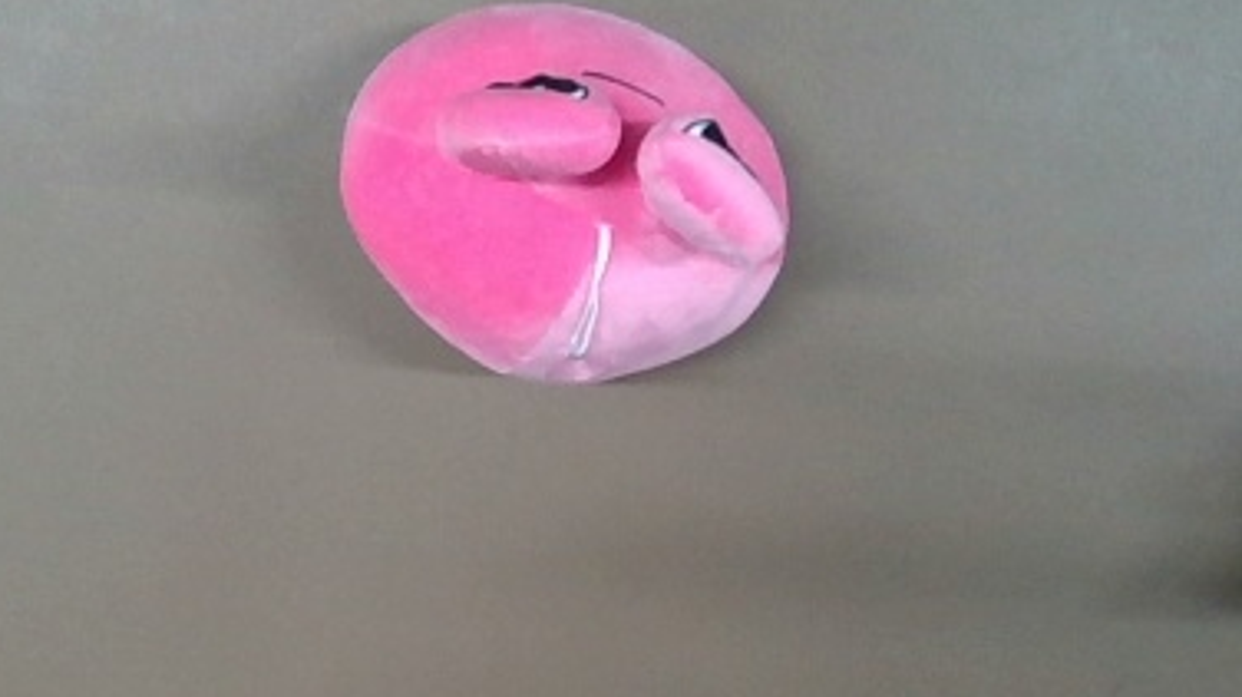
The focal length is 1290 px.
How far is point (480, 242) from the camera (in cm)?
48.5
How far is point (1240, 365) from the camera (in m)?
0.602
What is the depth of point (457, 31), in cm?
51.0
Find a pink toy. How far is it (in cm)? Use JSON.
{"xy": [566, 189], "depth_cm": 46.0}
